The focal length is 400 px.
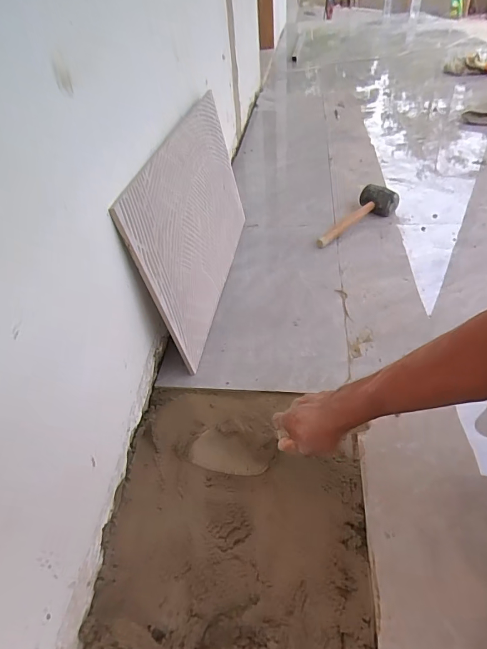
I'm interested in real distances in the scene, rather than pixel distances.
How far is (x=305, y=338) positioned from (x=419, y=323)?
0.244m

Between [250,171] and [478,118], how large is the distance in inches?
41.00

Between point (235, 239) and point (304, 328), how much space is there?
37.1 cm

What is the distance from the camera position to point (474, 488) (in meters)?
0.569

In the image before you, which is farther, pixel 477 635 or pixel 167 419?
pixel 167 419

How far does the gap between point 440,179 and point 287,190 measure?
0.504 m

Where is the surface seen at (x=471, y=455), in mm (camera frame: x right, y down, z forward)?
(345, 198, 602)

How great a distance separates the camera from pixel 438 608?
0.465 metres

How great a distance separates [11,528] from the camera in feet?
1.683

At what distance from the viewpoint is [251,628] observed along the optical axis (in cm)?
47.6

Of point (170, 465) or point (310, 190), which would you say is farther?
point (310, 190)

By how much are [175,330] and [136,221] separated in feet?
0.662

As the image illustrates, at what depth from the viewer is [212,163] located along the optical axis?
0.954m

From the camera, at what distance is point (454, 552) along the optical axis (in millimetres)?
507

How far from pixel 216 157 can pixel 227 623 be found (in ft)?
3.023

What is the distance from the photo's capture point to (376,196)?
3.715 ft

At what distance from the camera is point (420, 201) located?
1220 millimetres

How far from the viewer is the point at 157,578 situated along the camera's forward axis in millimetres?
510

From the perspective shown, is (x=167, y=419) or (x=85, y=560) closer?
(x=85, y=560)

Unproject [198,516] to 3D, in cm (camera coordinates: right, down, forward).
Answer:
(-6.5, 27.7, 57.5)

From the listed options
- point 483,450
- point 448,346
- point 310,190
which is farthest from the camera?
point 310,190

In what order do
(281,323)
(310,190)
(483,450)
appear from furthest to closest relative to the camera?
(310,190)
(281,323)
(483,450)

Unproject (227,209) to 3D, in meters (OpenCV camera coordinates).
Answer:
(-0.041, -0.299, 1.037)
